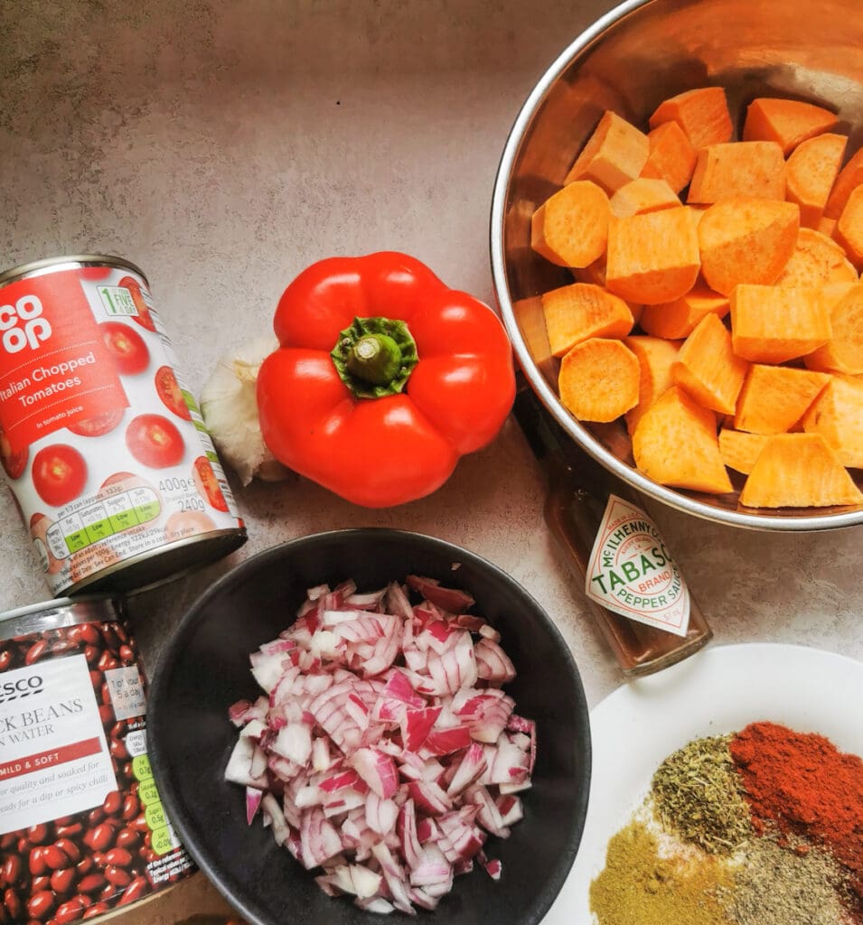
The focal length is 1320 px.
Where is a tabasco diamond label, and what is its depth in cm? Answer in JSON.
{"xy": [636, 571], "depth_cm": 47.7}
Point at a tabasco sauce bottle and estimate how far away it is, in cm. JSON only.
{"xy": [614, 552], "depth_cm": 47.9}
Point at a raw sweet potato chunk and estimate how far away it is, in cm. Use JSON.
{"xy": [680, 444], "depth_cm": 45.9}
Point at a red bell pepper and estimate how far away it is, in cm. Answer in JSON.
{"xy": [381, 378], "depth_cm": 44.7}
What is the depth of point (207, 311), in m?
0.507
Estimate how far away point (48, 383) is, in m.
0.426
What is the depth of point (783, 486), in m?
0.458
